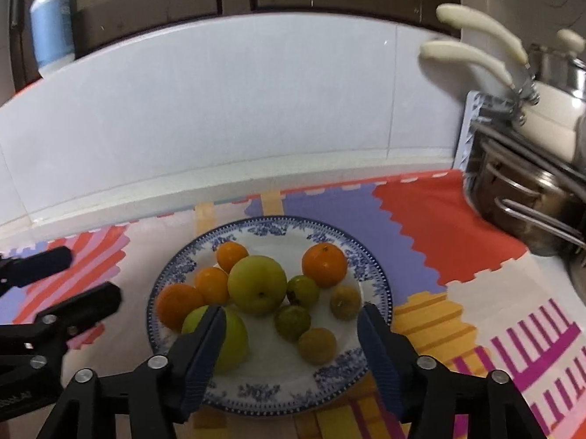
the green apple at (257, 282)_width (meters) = 0.05
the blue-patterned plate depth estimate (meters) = 0.17
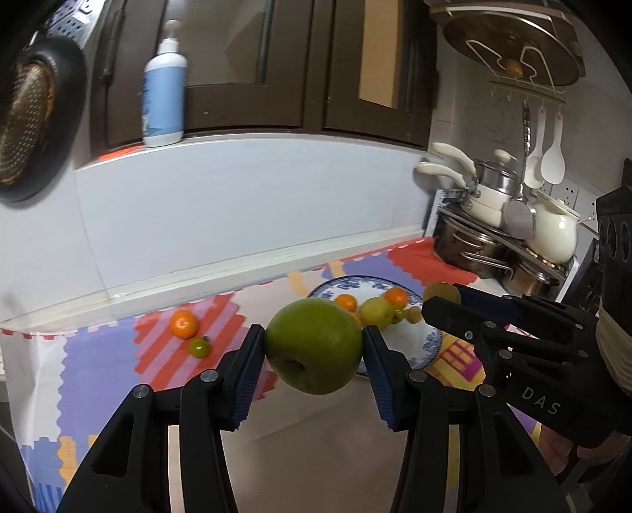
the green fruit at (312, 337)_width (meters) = 0.04
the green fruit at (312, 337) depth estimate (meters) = 0.10
